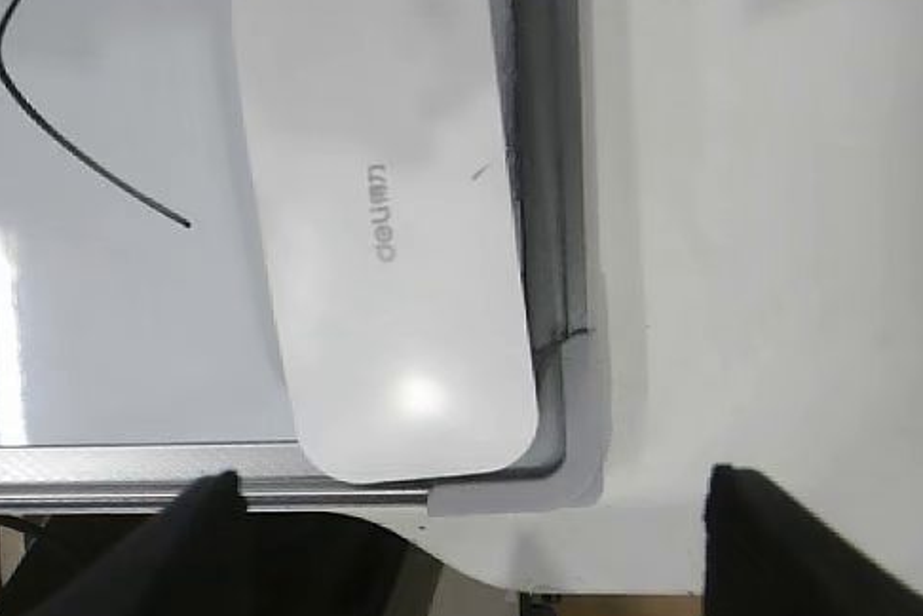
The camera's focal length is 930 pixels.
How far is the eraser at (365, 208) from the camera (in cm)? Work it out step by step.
Physical size ≈ 5.9 cm
Endpoints: (259, 221), (511, 191)
Apparent size = √((511 - 259)² + (221 - 191)²) = 254 px
Depth = focal length · physical size / apparent size = 930 · 5.9 / 254 = 21.6 cm
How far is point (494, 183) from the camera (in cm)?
21.0
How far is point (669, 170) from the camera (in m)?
0.242
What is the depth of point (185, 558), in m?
0.097
